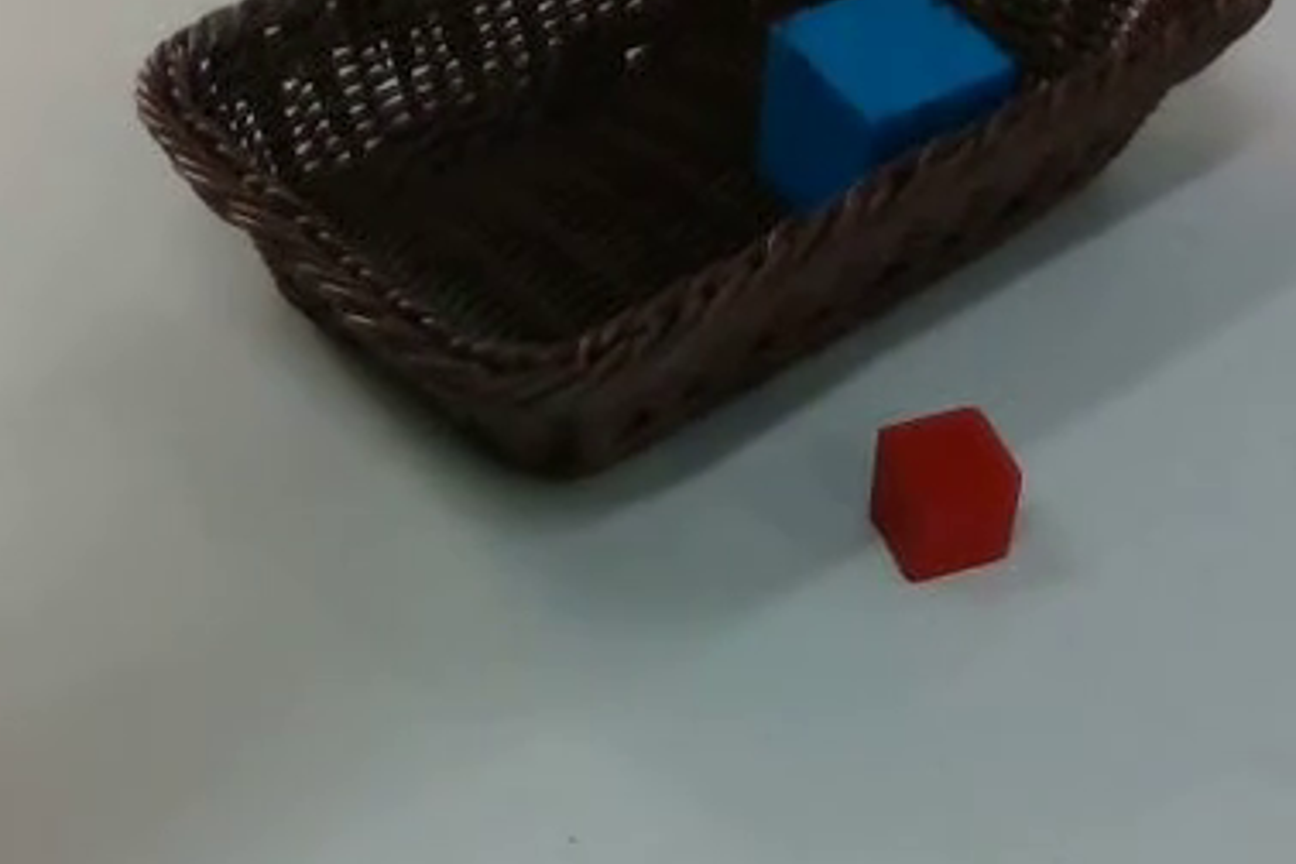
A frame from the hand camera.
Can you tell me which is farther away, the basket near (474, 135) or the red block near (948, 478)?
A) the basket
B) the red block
A
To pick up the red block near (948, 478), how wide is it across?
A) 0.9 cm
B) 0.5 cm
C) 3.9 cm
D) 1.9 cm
C
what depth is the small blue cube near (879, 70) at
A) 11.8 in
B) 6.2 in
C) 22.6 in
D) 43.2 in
C
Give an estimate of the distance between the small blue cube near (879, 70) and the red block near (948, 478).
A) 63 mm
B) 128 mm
B
